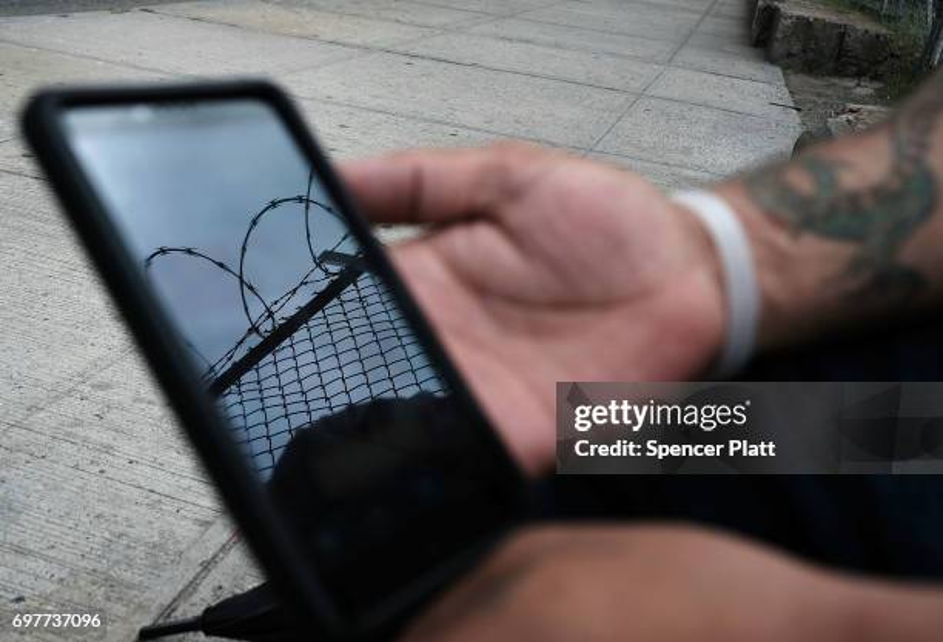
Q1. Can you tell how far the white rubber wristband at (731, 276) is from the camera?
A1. 504 mm

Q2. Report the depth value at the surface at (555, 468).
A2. 473 mm

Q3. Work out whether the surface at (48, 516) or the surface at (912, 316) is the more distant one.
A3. the surface at (48, 516)

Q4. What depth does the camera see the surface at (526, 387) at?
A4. 484 mm

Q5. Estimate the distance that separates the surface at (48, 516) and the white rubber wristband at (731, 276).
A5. 331 mm

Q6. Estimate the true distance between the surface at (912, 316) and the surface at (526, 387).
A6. 126 mm

